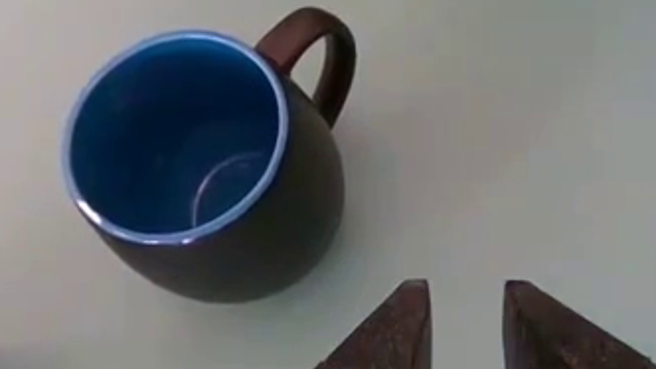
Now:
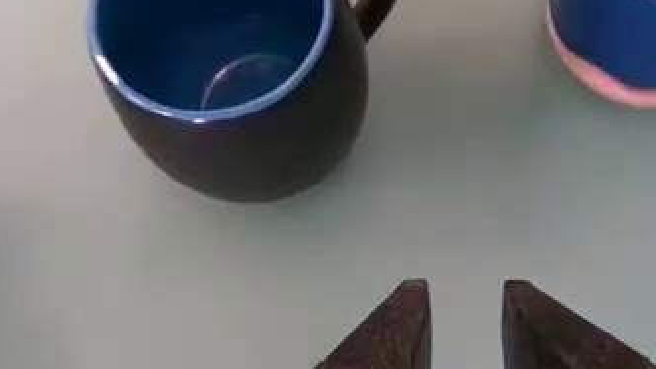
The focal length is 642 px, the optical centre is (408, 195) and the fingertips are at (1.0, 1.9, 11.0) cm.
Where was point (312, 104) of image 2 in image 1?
[286, 201]
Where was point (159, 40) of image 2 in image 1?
[134, 173]
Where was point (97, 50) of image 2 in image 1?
[78, 196]
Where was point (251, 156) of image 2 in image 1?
[245, 257]
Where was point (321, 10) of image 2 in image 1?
[276, 111]
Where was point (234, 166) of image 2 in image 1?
[230, 271]
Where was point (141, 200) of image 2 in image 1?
[151, 320]
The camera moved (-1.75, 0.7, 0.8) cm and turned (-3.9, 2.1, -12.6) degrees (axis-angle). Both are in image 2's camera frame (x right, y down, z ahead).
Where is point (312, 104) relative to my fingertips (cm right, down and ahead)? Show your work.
In image 1: (286, 201)
Lens distortion: small
Without the rotation = (286, 201) rotated by (3.9, -2.1, 12.6) degrees = (268, 128)
Parallax in x = 268 − 312 = -44 px
Pixels from centre = 268 − 408 = -140 px
Depth = (focal length × move right − pixels from centre × move ahead) ÷ parallax = (642 × (-1.75) − (-140) × 0.8) ÷ (-44) = (-1123.5 − (-112)) ÷ (-44) = -1011.5 ÷ (-44) = 23.0 cm
Right of the camera = (x − centre x) × depth ÷ focal length = (312 − 408) × 23.0 ÷ 642 = -3.4 cm
Down from the camera = (y − centre y) × depth ÷ focal length = (104 − 195) × 23.0 ÷ 642 = -3.3 cm
Offset = (right, down, depth) − fingertips = (-3.4, -3.3, 23.0) − (1.0, 1.9, 11.0) = (-4.4, -5.2, 12.0) cm
Would closing now pinch that exact spot? no
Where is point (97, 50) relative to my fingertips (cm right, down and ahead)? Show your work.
In image 1: (78, 196)
Lens distortion: small
Without the rotation = (78, 196) rotated by (3.9, -2.1, 12.6) degrees = (59, 76)
Parallax in x = 59 − 97 = -38 px
Pixels from centre = 59 − 408 = -349 px
Depth = (focal length × move right − pixels from centre × move ahead) ÷ parallax = (642 × (-1.75) − (-349) × 0.8) ÷ (-38) = (-1123.5 − (-279.2)) ÷ (-38) = -844.3 ÷ (-38) = 22.2 cm
Right of the camera = (x − centre x) × depth ÷ focal length = (97 − 408) × 22.2 ÷ 642 = -10.8 cm
Down from the camera = (y − centre y) × depth ÷ focal length = (50 − 195) × 22.2 ÷ 642 = -5.0 cm
Offset = (right, down, depth) − fingertips = (-10.8, -5.0, 22.2) − (1.0, 1.9, 11.0) = (-11.8, -6.9, 11.2) cm
Would closing now pinch that exact spot? no
